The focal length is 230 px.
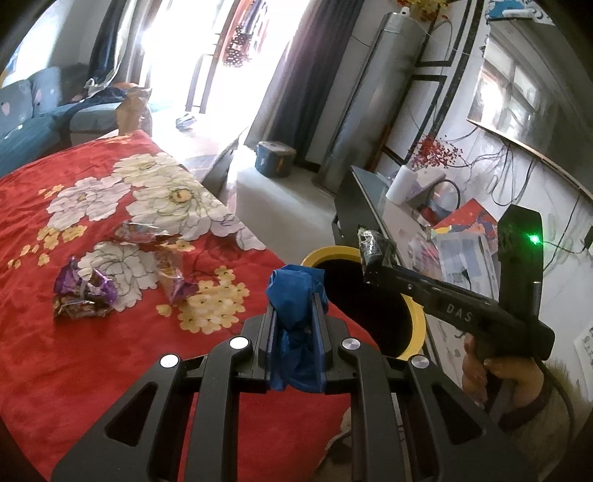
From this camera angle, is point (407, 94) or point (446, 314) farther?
point (407, 94)

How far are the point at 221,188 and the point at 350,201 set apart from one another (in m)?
0.833

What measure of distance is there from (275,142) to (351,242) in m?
1.260

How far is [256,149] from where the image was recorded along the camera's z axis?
6.421 ft

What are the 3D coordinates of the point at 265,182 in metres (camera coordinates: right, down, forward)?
(-0.235, -0.482, 1.753)

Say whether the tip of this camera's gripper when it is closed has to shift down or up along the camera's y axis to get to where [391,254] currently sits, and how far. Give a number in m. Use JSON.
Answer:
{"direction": "up", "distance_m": 0.024}

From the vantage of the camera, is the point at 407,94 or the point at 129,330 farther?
the point at 407,94

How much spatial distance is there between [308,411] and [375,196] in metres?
1.043

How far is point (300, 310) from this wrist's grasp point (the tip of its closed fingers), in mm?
24

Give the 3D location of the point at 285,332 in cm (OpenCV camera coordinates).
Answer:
(-0.5, 4.3, 10.5)

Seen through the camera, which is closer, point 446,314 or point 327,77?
point 446,314

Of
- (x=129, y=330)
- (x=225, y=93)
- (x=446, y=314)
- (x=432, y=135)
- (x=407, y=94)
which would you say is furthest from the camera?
(x=225, y=93)

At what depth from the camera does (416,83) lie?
1.322 m

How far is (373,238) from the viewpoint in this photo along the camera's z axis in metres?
0.223

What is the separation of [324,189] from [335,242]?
719 mm

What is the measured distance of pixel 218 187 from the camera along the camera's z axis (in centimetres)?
126.1

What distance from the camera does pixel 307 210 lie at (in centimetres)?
161.8

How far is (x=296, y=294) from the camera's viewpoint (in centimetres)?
10.9

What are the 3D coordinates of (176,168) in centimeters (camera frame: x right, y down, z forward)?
(-22.6, -14.4, 37.8)

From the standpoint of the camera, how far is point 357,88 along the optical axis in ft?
4.833

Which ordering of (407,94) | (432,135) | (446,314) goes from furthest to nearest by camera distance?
(407,94) > (432,135) > (446,314)

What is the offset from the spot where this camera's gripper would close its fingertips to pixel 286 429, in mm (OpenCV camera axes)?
(-7, 118, 11)

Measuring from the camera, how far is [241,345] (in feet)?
0.249

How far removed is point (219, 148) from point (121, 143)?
0.585 m

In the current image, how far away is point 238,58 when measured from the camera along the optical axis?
6.732 feet

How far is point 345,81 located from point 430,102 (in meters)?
0.794

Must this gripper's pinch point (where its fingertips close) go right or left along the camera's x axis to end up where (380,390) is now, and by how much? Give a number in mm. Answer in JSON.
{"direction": "right", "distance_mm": 25}
